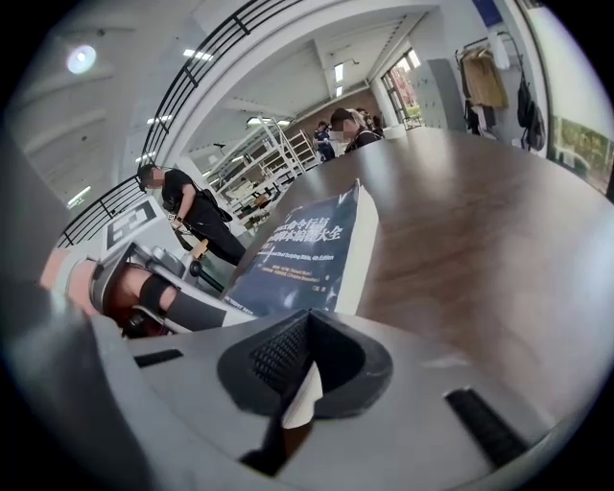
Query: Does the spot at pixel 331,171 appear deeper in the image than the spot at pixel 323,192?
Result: Yes
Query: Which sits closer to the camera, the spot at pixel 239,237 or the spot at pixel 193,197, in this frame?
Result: The spot at pixel 193,197 is nearer.
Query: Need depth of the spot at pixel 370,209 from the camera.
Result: Estimated at 19.5 cm.
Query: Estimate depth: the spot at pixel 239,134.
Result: 423.8 cm or so.
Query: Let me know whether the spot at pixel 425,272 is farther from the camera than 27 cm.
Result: No
